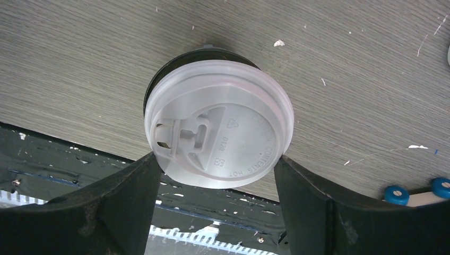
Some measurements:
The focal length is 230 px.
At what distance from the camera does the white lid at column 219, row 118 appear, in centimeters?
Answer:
It's about 12 centimeters away.
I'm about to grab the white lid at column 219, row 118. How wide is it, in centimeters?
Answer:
It's about 9 centimeters across.
